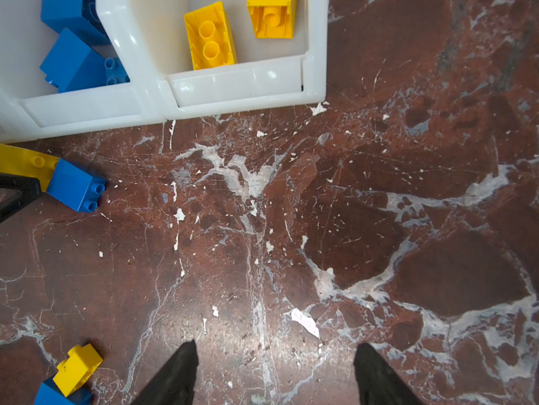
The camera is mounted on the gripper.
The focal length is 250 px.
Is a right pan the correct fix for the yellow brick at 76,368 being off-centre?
No.
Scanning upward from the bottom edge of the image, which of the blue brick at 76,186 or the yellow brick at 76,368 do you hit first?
The yellow brick.
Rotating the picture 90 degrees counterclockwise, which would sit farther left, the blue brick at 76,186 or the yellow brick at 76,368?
The blue brick.
